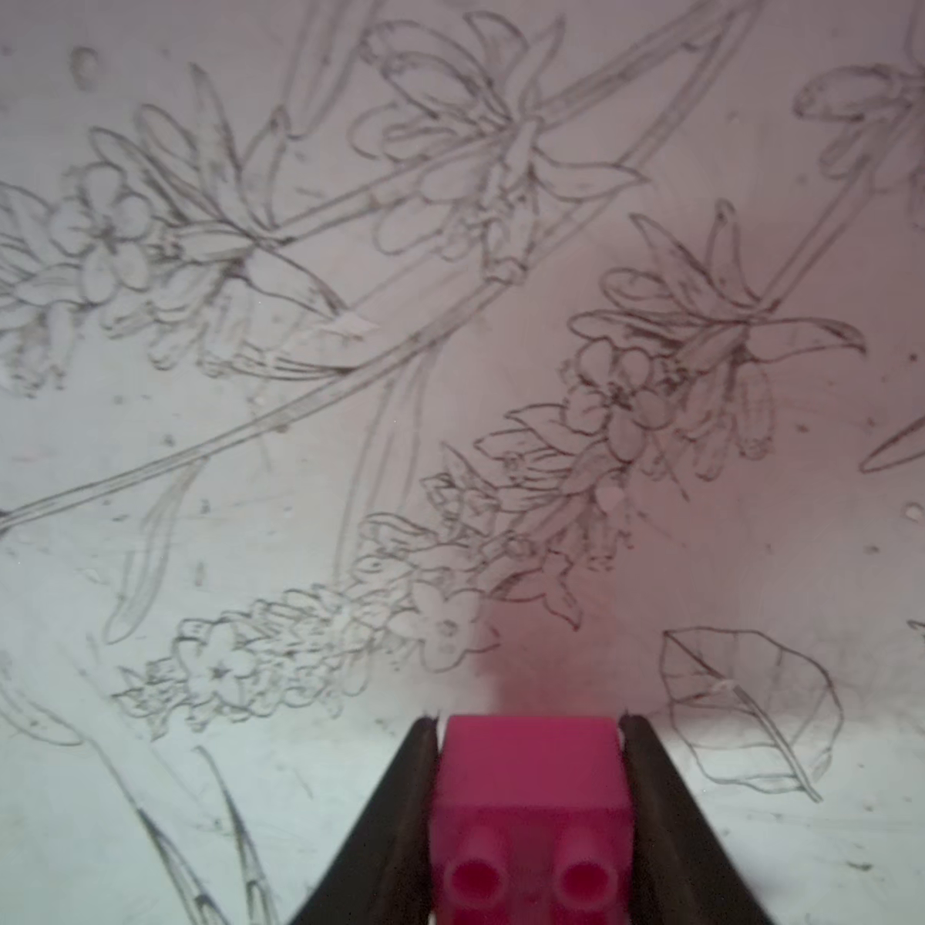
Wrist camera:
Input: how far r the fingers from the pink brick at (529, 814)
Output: 0.8 in.
